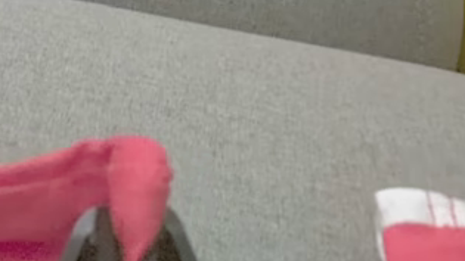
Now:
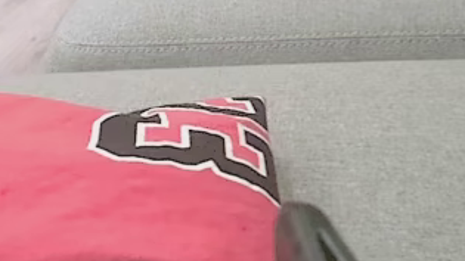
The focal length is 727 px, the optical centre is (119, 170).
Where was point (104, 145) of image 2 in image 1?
out of view
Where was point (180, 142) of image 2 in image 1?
out of view
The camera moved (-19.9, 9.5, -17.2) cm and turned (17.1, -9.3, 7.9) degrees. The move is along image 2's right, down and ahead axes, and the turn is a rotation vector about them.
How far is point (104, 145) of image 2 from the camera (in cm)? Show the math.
Match in image 1: out of view, so can't triangulate
Depth by eye ≈ 25.7 cm
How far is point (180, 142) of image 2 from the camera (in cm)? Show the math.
Match in image 1: out of view, so can't triangulate
Depth by eye ≈ 26.1 cm
